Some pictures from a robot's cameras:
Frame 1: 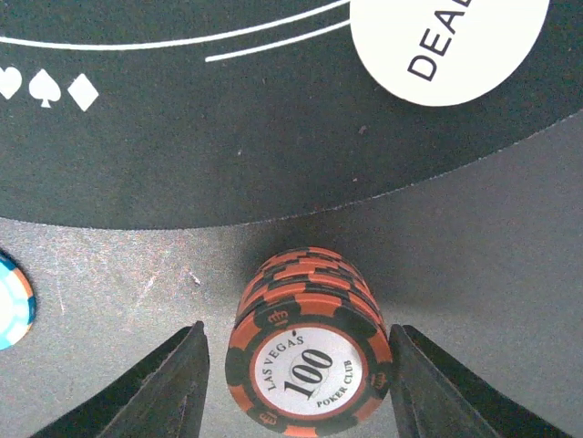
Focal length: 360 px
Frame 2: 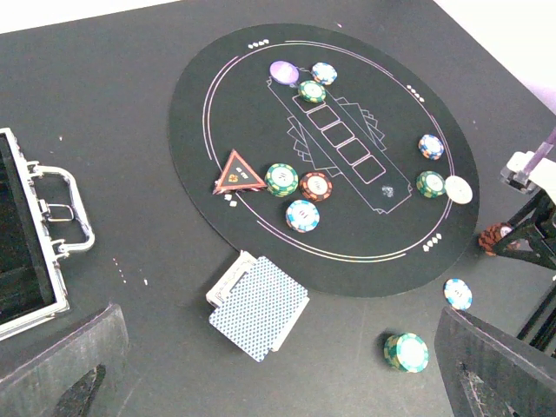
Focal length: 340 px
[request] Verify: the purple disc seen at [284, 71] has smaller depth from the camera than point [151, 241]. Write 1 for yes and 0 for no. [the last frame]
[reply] 0
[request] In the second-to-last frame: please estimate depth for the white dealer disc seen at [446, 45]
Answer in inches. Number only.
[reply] 3.5
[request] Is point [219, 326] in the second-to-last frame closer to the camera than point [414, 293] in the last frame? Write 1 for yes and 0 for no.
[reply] 1
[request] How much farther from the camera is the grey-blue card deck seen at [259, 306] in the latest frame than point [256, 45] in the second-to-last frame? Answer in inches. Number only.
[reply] 9.7
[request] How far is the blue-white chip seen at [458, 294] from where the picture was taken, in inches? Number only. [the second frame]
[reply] 17.4
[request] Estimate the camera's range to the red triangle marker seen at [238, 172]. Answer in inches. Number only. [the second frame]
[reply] 16.8
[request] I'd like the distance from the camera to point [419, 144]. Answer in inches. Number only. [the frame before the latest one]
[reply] 3.9
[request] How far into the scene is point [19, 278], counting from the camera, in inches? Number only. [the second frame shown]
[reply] 12.2
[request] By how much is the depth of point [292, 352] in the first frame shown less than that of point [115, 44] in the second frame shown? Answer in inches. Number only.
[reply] 15.8
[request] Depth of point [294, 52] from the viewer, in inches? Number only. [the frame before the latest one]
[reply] 3.7
